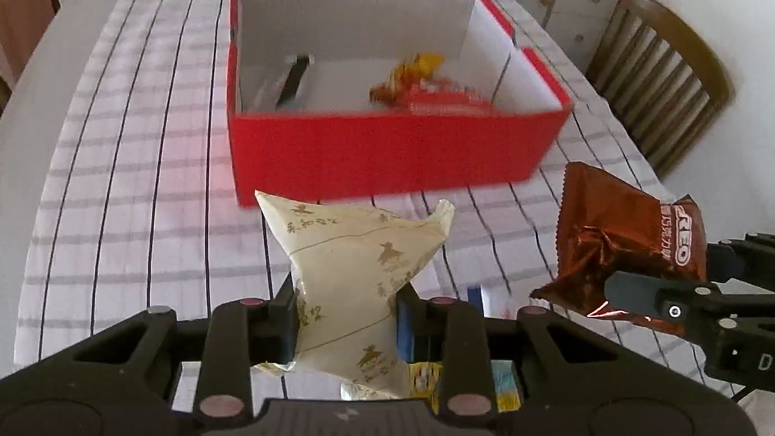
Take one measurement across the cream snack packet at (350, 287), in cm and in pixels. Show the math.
Real size ≈ 5.6 cm
Edges: (346, 380), (354, 205)
Size in the image = √((354 - 346)² + (380 - 205)²) = 175 px
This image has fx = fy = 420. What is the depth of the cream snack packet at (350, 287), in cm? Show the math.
Distance = focal length × real size / size in the image = 420 × 5.6 / 175 = 13.4 cm
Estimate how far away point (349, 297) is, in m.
0.12
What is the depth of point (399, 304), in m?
0.12
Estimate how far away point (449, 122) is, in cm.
28.8
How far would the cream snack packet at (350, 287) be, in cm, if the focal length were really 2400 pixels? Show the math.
Distance = focal length × real size / size in the image = 2400 × 5.6 / 175 = 76.8 cm
